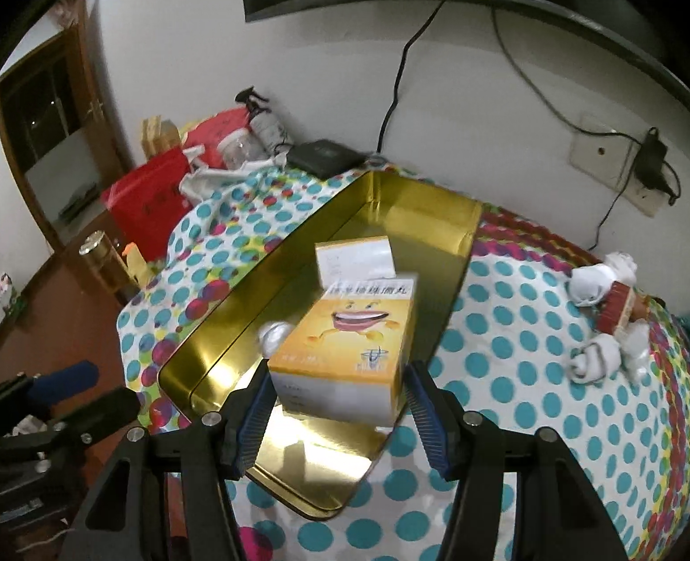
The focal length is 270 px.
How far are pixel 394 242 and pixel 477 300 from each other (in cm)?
11.7

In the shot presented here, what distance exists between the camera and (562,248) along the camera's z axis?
0.313m

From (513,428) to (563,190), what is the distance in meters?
0.342

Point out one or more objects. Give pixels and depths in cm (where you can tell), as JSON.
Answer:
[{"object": "doll", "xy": [608, 322]}, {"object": "box", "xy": [342, 349], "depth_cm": 11.4}, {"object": "tin", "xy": [209, 344], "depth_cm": 20.1}, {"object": "spotted cloth", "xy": [520, 393], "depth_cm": 18.9}]

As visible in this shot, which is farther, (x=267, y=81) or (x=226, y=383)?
(x=267, y=81)

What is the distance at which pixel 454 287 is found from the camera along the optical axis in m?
0.268

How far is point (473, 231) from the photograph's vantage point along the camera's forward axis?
315 mm

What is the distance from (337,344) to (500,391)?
0.170 m

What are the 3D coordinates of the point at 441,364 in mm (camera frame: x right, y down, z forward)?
(83, 71, 217)

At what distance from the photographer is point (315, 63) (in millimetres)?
391

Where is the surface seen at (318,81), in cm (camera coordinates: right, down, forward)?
(-4.9, -37.9, 41.9)

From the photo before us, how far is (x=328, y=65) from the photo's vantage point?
383 mm

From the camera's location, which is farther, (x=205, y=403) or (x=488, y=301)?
(x=488, y=301)

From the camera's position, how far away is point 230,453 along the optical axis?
65 millimetres

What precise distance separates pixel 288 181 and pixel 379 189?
16.2 cm

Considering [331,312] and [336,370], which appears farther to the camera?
[331,312]

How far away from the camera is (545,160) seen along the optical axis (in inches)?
11.36

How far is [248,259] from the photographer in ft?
1.027
